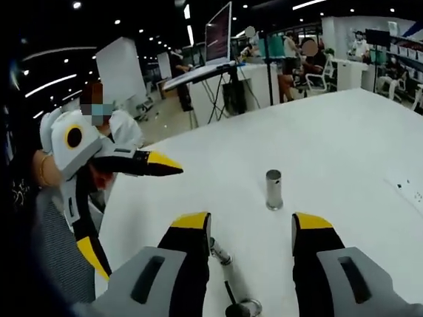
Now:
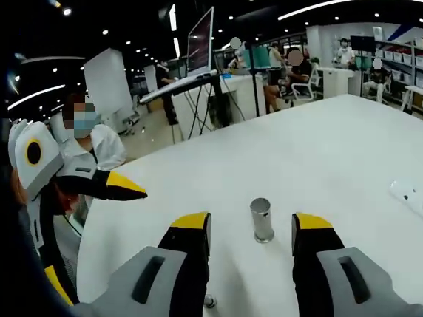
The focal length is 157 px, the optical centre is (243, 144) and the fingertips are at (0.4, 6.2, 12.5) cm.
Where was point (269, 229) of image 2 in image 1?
[279, 198]
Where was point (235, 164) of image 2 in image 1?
[251, 147]
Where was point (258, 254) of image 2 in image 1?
[268, 221]
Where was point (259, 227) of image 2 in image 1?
[270, 195]
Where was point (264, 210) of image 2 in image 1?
[276, 178]
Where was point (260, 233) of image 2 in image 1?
[271, 201]
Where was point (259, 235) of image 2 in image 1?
[271, 203]
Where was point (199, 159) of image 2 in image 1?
[218, 143]
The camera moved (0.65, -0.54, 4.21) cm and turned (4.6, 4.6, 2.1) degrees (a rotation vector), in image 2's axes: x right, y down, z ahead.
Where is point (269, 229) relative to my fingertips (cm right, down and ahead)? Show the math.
Match in image 1: (279, 198)
Lens distortion: too large to triangulate
Estimated depth ≈ 15.0 cm
Right of the camera ≈ 2.8 cm
Down from the camera ≈ 9.2 cm
From the fingertips = (right, down, depth) - fingertips = (2.8, 9.2, 15.0) - (0.4, 6.2, 12.5) = (2.4, 3.0, 2.5) cm
Between the fingers? no
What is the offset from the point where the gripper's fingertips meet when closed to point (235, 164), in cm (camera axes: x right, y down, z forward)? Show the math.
Match in image 1: (251, 147)
Lens distortion: small
With the camera's turn undone = (251, 147) rotated by (-4.6, -4.6, -2.1) degrees = (239, 160)
Shift in x = 239 - 235 = 4 px, too small to triangulate
Estimated depth ≈ 31.0 cm
Right of the camera = (x - centre x) · depth / focal length = (235 - 243) · 31.0 / 157 = -1.6 cm
Down from the camera = (y - centre y) · depth / focal length = (164 - 144) · 31.0 / 157 = 3.9 cm
From the fingertips = (right, down, depth) - fingertips = (-1.6, 3.9, 31.0) - (0.4, 6.2, 12.5) = (-2.0, -2.3, 18.5) cm
Between the fingers? no
